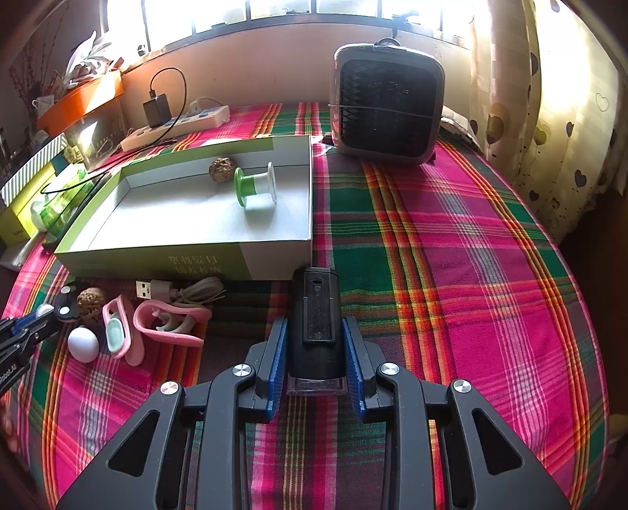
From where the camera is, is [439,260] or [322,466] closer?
[322,466]

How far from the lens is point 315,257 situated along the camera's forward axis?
0.529ft

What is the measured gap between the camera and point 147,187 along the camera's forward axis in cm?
23.4

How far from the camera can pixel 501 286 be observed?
140mm

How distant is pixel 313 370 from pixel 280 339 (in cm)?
1.9

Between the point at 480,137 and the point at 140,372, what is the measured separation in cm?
55.4

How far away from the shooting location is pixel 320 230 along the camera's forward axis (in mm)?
177

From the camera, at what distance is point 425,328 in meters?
0.126

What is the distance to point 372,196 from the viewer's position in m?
0.204

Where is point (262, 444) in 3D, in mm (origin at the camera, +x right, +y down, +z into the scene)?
(-24, 86, 90)

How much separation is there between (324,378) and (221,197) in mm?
181

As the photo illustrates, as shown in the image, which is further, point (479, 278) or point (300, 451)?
point (479, 278)

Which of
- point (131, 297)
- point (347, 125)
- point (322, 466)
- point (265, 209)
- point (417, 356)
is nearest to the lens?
point (322, 466)

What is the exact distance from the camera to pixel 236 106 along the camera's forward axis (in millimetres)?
454

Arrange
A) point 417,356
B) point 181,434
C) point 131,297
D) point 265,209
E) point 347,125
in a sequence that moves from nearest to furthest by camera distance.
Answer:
point 181,434 → point 417,356 → point 131,297 → point 265,209 → point 347,125

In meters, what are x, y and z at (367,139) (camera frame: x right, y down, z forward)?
(0.057, -0.126, 0.220)

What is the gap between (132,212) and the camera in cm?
20.6

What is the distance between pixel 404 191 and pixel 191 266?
19.1 cm

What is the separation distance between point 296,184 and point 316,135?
138 millimetres

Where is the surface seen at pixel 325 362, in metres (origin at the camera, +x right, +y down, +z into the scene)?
(0.006, 0.043, 0.098)

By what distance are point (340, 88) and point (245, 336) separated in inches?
9.02

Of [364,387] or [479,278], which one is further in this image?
[479,278]

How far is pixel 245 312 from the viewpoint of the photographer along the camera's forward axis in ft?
0.448
